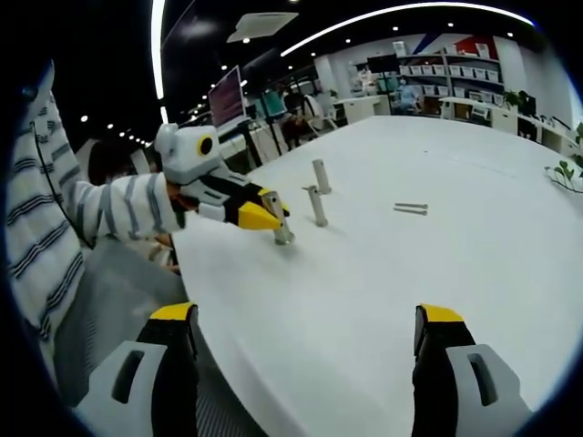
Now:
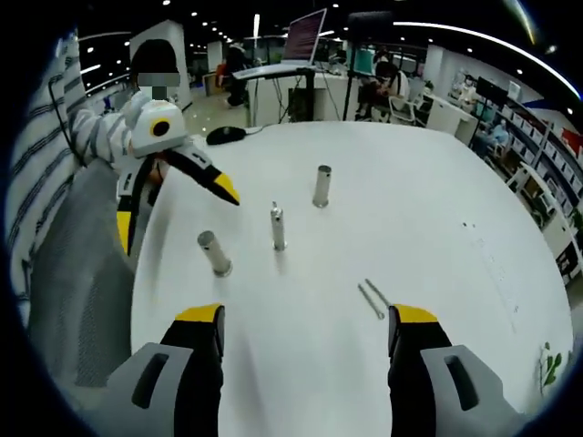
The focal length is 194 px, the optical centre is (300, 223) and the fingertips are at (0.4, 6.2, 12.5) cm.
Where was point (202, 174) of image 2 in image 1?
[244, 191]
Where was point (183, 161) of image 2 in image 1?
[221, 185]
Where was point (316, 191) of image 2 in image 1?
[319, 181]
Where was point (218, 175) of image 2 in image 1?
[259, 189]
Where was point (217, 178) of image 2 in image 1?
[260, 192]
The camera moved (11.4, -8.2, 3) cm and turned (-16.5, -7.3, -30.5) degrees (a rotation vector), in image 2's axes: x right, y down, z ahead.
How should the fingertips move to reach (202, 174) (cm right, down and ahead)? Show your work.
In image 1: (244, 191)
Lens distortion: too large to triangulate
Depth by eye ≈ 22.8 cm
Right of the camera ≈ -12.9 cm
Down from the camera ≈ -6.5 cm
From the fingertips = (right, down, depth) - fingertips = (-12.9, -6.5, 22.8) - (0.4, 6.2, 12.5) = (-13.3, -12.7, 10.3) cm
Between the fingers? no
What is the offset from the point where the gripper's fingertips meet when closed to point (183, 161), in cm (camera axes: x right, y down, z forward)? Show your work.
In image 1: (221, 185)
Lens distortion: too large to triangulate
Depth by eye ≈ 22.0 cm
Right of the camera ≈ -15.9 cm
Down from the camera ≈ -8.4 cm
From the fingertips = (right, down, depth) - fingertips = (-15.9, -8.4, 22.0) - (0.4, 6.2, 12.5) = (-16.3, -14.6, 9.5) cm
Between the fingers? no
